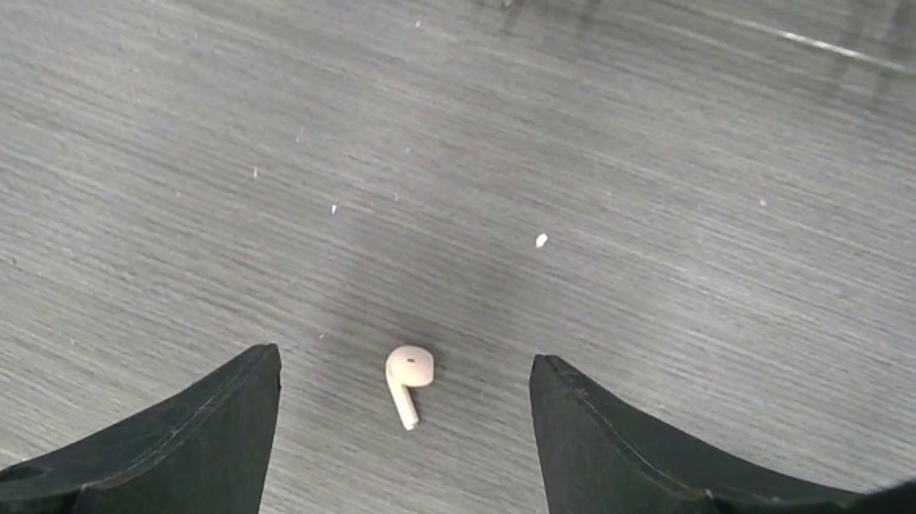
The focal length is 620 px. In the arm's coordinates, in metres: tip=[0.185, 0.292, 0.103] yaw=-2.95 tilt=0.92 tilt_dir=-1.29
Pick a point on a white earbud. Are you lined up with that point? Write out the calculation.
White earbud: pixel (408, 364)
Where the gripper would land if it went straight down: (432, 353)
Error right in the image ≈ -0.008 m
Error up in the image ≈ -0.004 m
Image right, in the arm's axes = (cos(yaw), sin(yaw)) = (cos(-2.95), sin(-2.95)) = (-0.982, -0.190)
Image up, in the arm's axes = (-sin(yaw), cos(yaw)) = (0.190, -0.982)
Move = error right · image right + error up · image up = -0.008 · (-0.982, -0.190) + (-0.004) · (0.190, -0.982) = (0.007, 0.005) m
New position = tip + move = (0.185, 0.292) + (0.007, 0.005) = (0.192, 0.297) m
Distance to move = √(0.007² + 0.005²) = 0.009 m
Lined up (within 0.02 m)? 0.009 < 0.02, so yes
